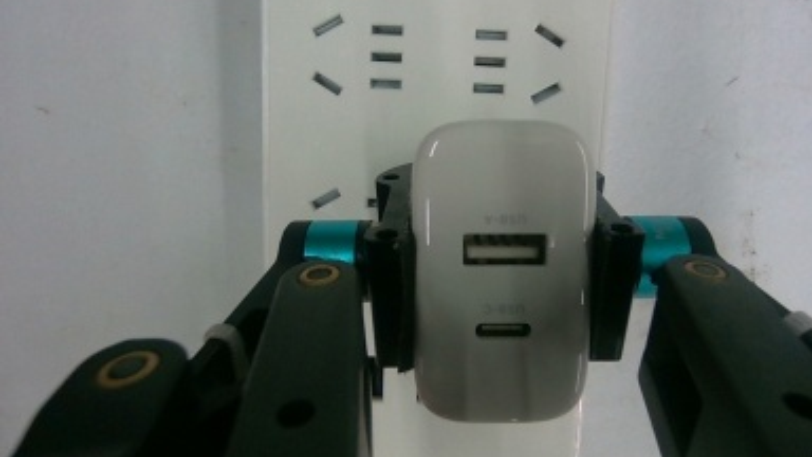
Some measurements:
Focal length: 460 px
Give me the longest visible dimension of the charger. Report lengths in centimeters.
5.9
From the camera, how far is the charger? Report lengths in centimeters.
8.8
width of the charger? Report lengths in centimeters.
3.3
